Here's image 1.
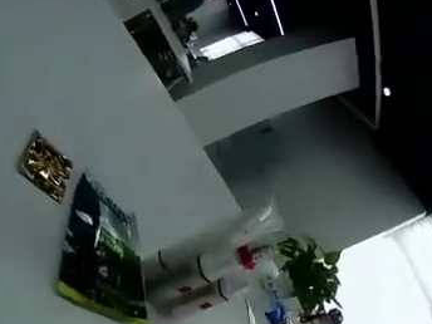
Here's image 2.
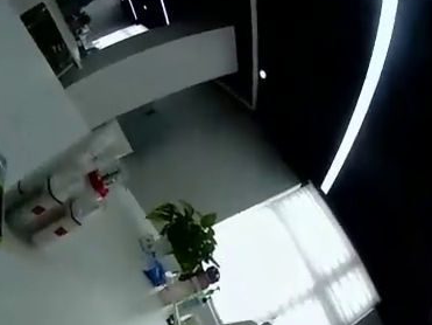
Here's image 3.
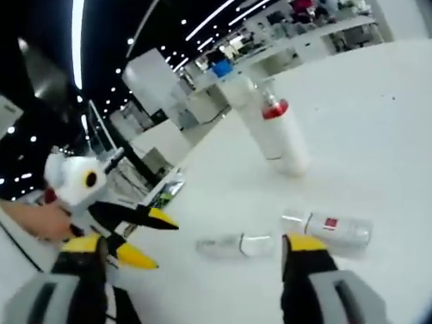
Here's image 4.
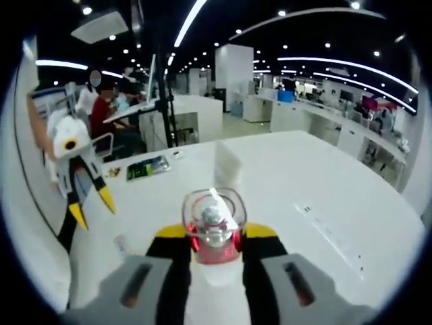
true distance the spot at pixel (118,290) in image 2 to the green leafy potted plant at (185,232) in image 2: 59.1 cm
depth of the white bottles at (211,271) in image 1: 27.1 cm
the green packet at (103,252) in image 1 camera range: 24.6 cm
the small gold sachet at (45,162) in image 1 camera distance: 23.0 cm
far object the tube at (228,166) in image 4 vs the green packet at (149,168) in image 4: the green packet
